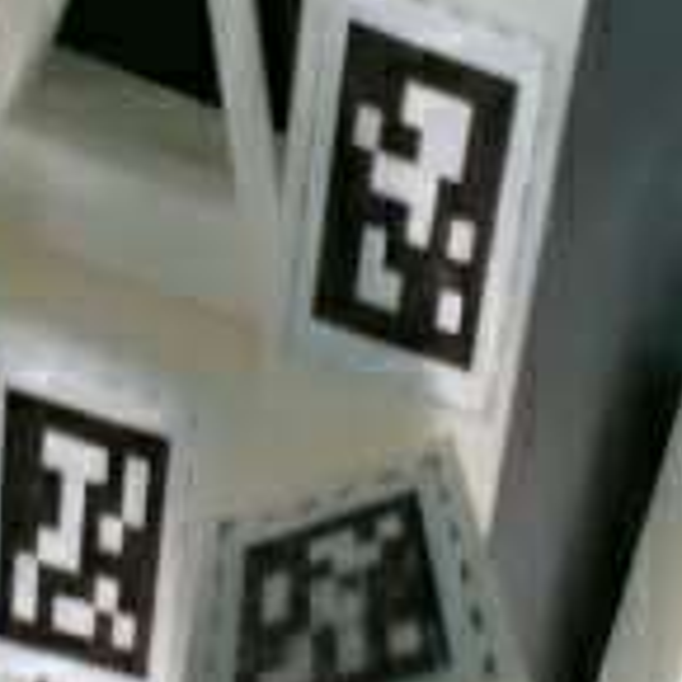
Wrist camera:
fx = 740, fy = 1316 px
Are the camera and the surface at (x=378, y=44) more than 40 mm apart? Answer yes or no. Answer: Yes.
Does the surface at (x=223, y=331) appear deeper in the image than the surface at (x=482, y=632)? Answer yes or no. Answer: Yes.
Let me know the depth of the surface at (x=11, y=500). (Unit: mm) A rough figure will do. Answer: The depth at the surface at (x=11, y=500) is 93 mm.
Please tell me the depth of the surface at (x=308, y=397) as seen from the camera. (Unit: mm) A rough figure will do. Answer: The depth of the surface at (x=308, y=397) is 93 mm.
Work out how far the surface at (x=251, y=303) is from the camera's viewpoint. (Unit: mm) A rough figure will do. Answer: Seen from the camera, the surface at (x=251, y=303) lies at a depth of 99 mm.
